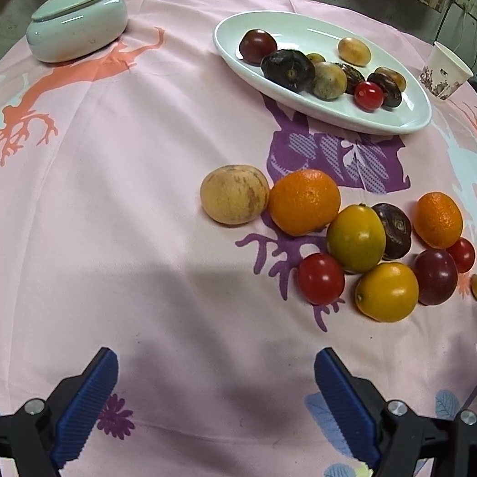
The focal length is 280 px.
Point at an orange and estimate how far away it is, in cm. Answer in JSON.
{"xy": [305, 201], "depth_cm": 14.8}
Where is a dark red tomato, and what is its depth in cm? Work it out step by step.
Location: (320, 277)
Endpoints: (320, 253), (320, 305)
Apparent size = 305 − 253 = 52 px
Real size ≈ 3.0 cm
Distance from the camera = focal length × real size / apparent size = 280 × 3.0 / 52 = 16.2 cm
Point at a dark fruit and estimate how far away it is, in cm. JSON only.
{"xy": [398, 230], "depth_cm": 16.2}
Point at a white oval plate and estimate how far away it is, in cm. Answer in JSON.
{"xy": [340, 113], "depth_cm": 17.4}
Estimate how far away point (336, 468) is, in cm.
13.4
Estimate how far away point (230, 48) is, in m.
0.223
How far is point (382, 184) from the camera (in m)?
0.197
